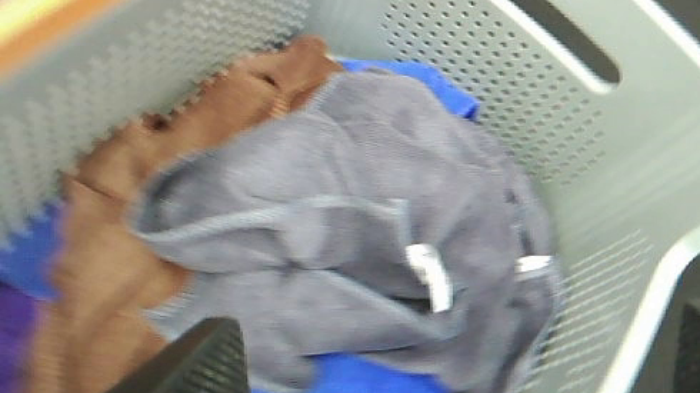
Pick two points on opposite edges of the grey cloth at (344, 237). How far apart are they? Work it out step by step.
Actual span ≈ 21.2 cm
Edge pixels: (196, 154), (534, 345)
Apparent span = √((534 - 196)² + (345 - 154)²) = 388 px
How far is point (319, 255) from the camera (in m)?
0.345
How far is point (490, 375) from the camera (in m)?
0.393
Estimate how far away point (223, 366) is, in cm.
10.9
